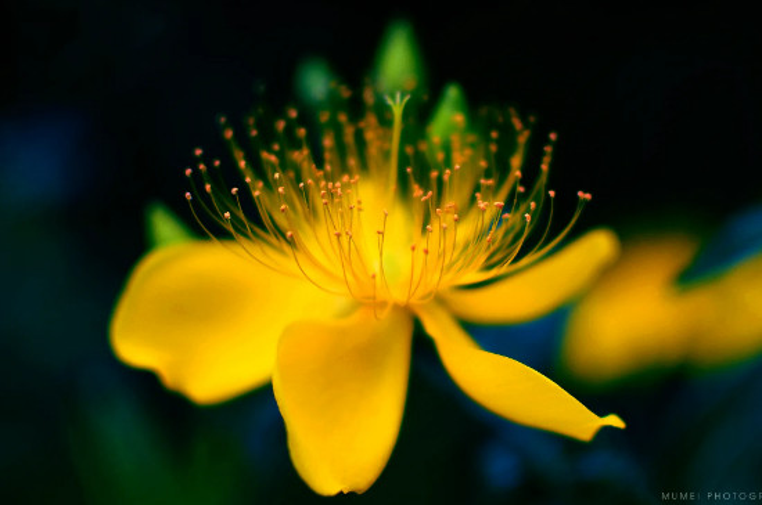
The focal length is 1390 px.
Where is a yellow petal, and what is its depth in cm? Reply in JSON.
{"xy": [208, 318], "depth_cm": 13.9}
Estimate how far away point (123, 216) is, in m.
0.165
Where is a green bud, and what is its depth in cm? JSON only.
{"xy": [399, 61], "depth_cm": 14.7}
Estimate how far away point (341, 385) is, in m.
0.129
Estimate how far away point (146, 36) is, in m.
0.168
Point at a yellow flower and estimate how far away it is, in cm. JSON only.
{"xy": [360, 281], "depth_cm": 13.6}
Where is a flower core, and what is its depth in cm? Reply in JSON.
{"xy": [383, 201], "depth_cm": 14.2}
